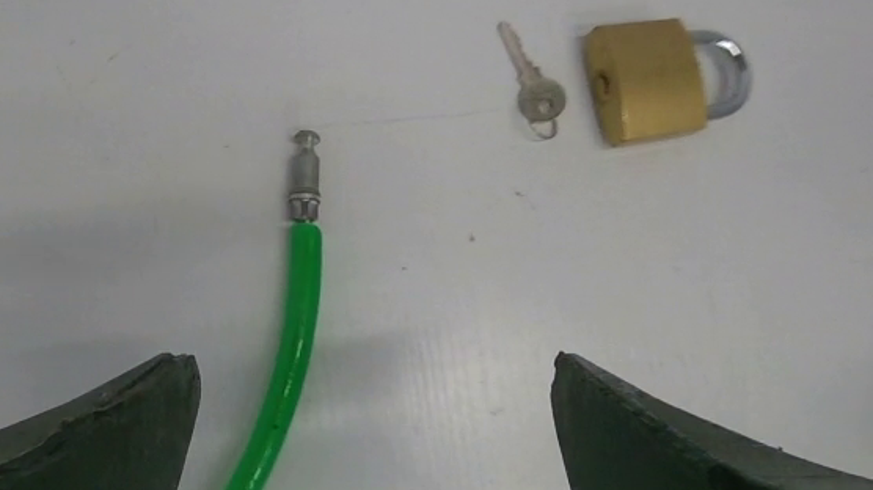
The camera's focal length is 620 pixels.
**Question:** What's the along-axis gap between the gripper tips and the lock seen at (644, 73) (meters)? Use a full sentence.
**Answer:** Only counting the approach direction, the lock seen at (644, 73) is forward of the fingertip plane by 0.138 metres.

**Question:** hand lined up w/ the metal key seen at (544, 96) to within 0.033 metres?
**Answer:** No

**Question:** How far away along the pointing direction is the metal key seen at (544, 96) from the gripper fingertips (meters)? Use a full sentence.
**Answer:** Moving straight along its axis, the tool tip reaches the level of the metal key seen at (544, 96) after 0.137 metres.

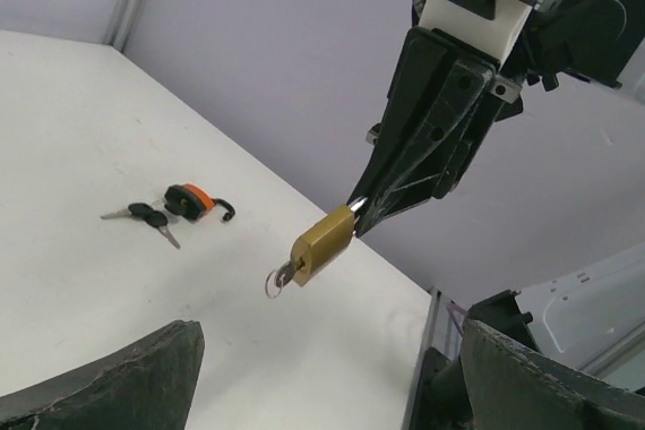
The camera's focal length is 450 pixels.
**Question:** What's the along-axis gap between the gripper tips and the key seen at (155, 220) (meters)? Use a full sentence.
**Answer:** Only counting the approach direction, the key seen at (155, 220) is forward of the fingertip plane by 0.254 metres.

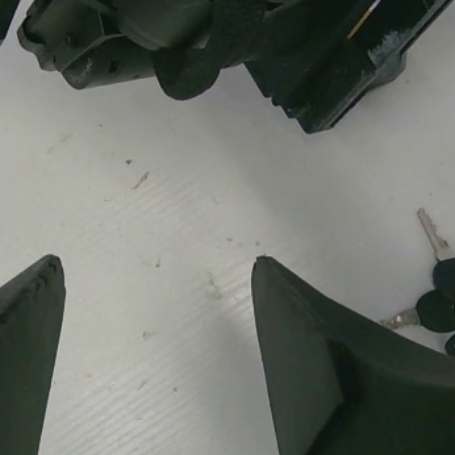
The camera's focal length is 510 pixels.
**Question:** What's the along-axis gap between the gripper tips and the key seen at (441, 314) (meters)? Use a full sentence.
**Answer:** Only counting the approach direction, the key seen at (441, 314) is forward of the fingertip plane by 0.044 metres.

